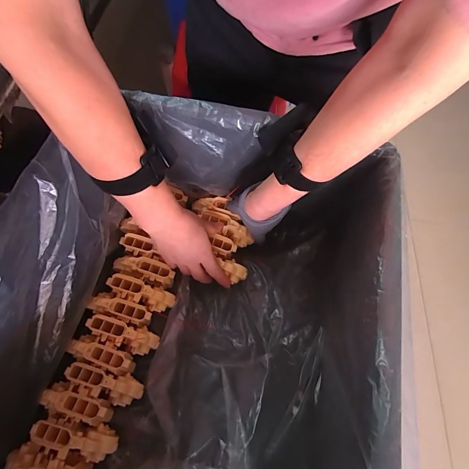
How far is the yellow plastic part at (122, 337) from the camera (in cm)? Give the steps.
Edges: (85, 324), (157, 345)
Real size ≈ 11.3 cm
Size in pixels = √((157 − 85)² + (345 − 324)²) = 75 px
Focal length ≈ 290 px
Depth = focal length × real size / size in pixels = 290 × 11.3 / 75 = 43.7 cm
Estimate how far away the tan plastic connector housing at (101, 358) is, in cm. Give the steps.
Edges: (71, 341), (134, 367)
Real size ≈ 9.9 cm
Size in pixels = √((134 − 71)² + (367 − 341)²) = 68 px
Depth = focal length × real size / size in pixels = 290 × 9.9 / 68 = 42.2 cm
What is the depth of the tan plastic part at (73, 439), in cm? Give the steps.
Edges: (30, 438), (118, 444)
Real size ≈ 11.6 cm
Size in pixels = √((118 − 30)² + (444 − 438)²) = 88 px
Depth = focal length × real size / size in pixels = 290 × 11.6 / 88 = 38.2 cm
